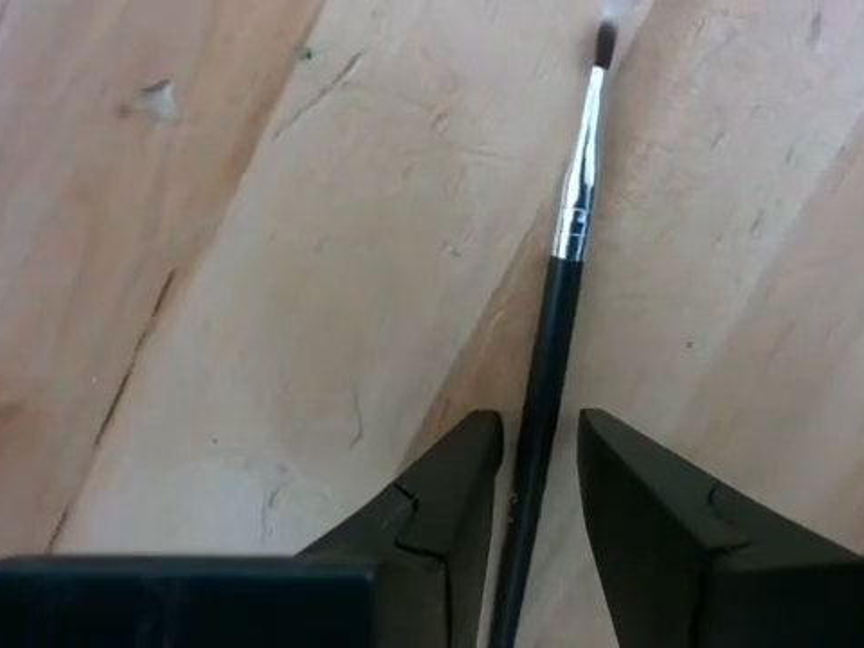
Before approaching the thin dark brush at (605, 42), the arm must first move 0.008 m right and 0.066 m up.
For a straight-on approach to the silver ferrule at (576, 206), shift the end effector 0.005 m right and 0.042 m up.
